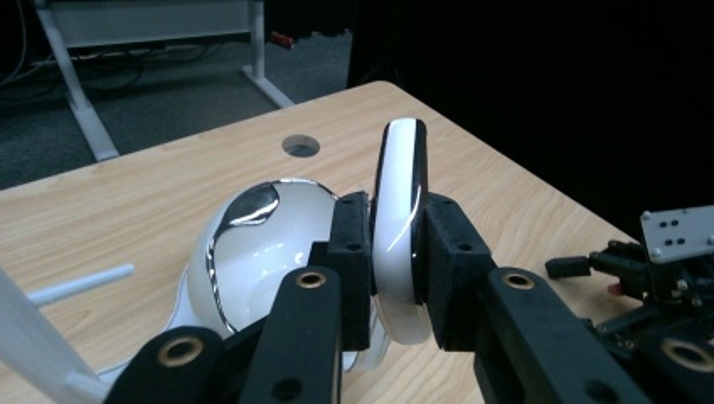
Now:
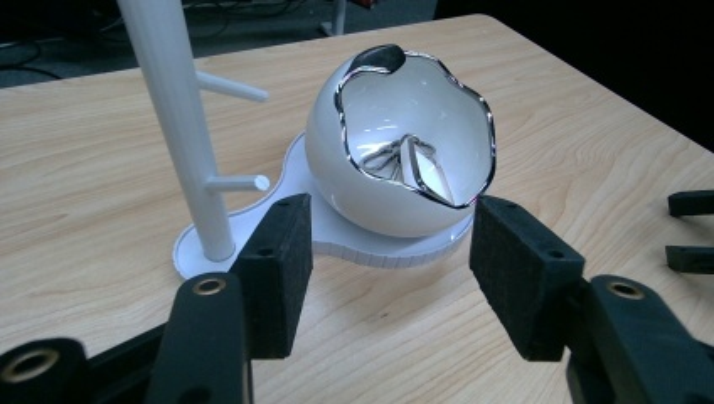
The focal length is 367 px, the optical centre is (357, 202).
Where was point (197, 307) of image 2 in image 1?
on the gripper
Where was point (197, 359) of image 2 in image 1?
on the gripper
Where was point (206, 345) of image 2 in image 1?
on the gripper
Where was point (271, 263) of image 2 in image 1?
on the gripper
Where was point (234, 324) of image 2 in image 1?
on the gripper
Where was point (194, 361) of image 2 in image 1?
on the gripper
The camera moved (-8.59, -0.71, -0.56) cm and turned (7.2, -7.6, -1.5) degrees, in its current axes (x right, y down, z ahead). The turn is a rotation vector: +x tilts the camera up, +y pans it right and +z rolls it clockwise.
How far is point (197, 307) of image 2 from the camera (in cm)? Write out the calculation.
Same point in image 1: it moves with the camera, so can't triangulate
Depth: about 6.2 cm
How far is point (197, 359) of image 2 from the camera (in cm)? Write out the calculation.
Same point in image 1: it moves with the camera, so can't triangulate
Depth: about 5.1 cm
